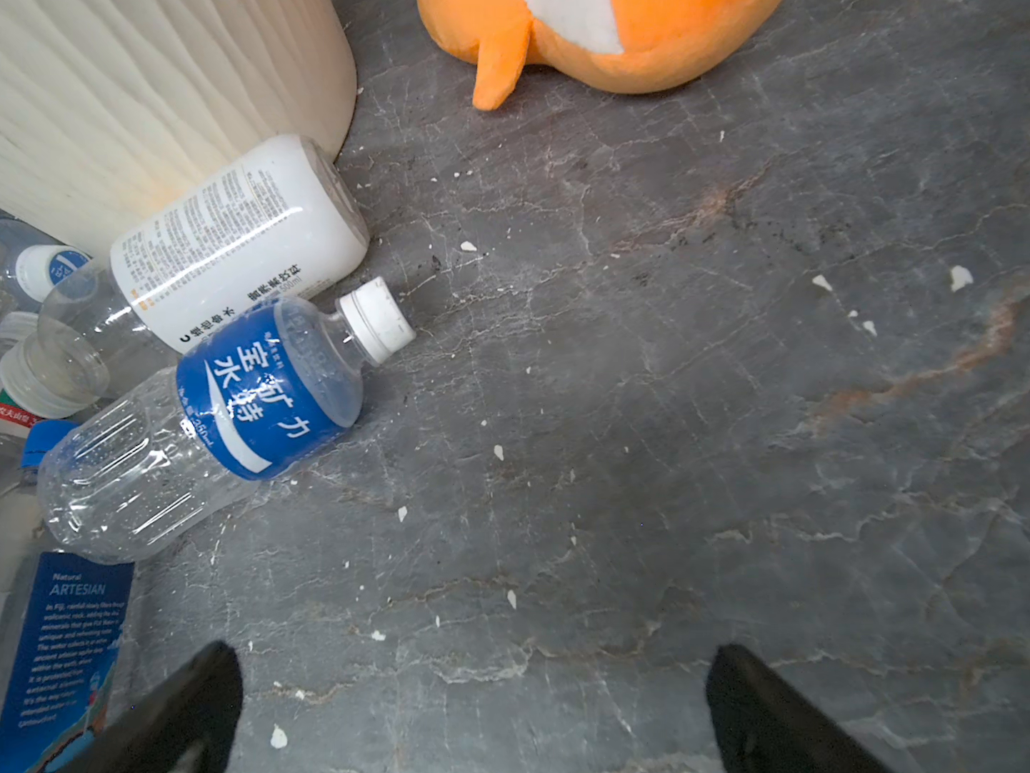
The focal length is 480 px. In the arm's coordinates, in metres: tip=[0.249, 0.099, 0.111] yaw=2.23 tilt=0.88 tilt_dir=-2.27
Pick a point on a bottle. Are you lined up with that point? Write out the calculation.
Bottle: at (261, 394)
Spot straight below the gripper: (537, 629)
Gap right in the image: about -0.094 m
Gap up in the image: about 0.081 m
Image right, in the arm's axes = (cos(yaw), sin(yaw)) = (cos(2.23), sin(2.23)) = (-0.612, 0.790)
Image up, in the arm's axes = (-sin(yaw), cos(yaw)) = (-0.790, -0.612)
Move = gap right * image right + gap up * image up = -0.094 * (-0.612, 0.790) + 0.081 * (-0.790, -0.612) = (-0.006, -0.124) m
Goal = tip + move = (0.249, 0.099) + (-0.006, -0.124) = (0.243, -0.025) m
Length of the move = sqrt((-0.006)^2 + (-0.124)^2) = 0.124 m
Lined up (within 0.02 m)? 0.124 >= 0.02, so no
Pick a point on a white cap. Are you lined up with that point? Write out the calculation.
White cap: at (381, 328)
Spot straight below the gripper: (537, 629)
Gap right in the image: about -0.055 m
Gap up in the image: about 0.111 m
Image right, in the arm's axes = (cos(yaw), sin(yaw)) = (cos(2.23), sin(2.23)) = (-0.612, 0.790)
Image up, in the arm's axes = (-sin(yaw), cos(yaw)) = (-0.790, -0.612)
Move = gap right * image right + gap up * image up = -0.055 * (-0.612, 0.790) + 0.111 * (-0.790, -0.612) = (-0.054, -0.111) m
Goal = tip + move = (0.249, 0.099) + (-0.054, -0.111) = (0.195, -0.012) m
Length of the move = sqrt((-0.054)^2 + (-0.111)^2) = 0.123 m
Lined up (within 0.02 m)? 0.123 >= 0.02, so no
